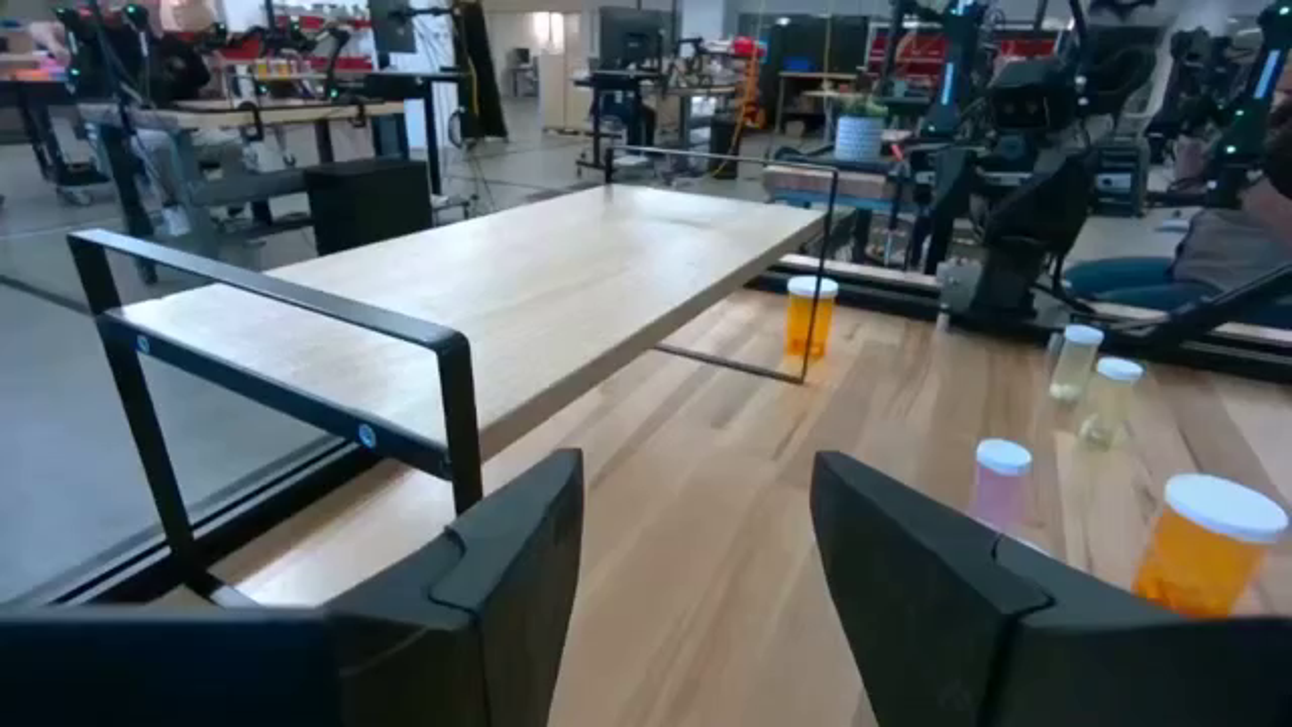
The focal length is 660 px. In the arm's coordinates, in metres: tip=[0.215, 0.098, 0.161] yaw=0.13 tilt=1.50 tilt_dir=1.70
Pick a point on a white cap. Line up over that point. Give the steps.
White cap: pixel (1002, 455)
Going straight down, the gripper lands: below the picture
Gap right in the picture: about 0.179 m
Gap up in the picture: about 0.207 m
Picture right, in the arm's axes = (cos(yaw), sin(yaw)) = (cos(0.13), sin(0.13)) = (0.992, 0.130)
Picture up, in the arm's axes = (-sin(yaw), cos(yaw)) = (-0.130, 0.992)
Move = gap right * picture right + gap up * picture up = 0.179 * (0.992, 0.130) + 0.207 * (-0.130, 0.992) = (0.151, 0.229) m
Goal = tip + move = (0.215, 0.098) + (0.151, 0.229) = (0.366, 0.327) m
Length of the move = sqrt(0.151^2 + 0.229^2) = 0.274 m
Lined up before the move (within 0.02 m)? 0.274 >= 0.02, so no
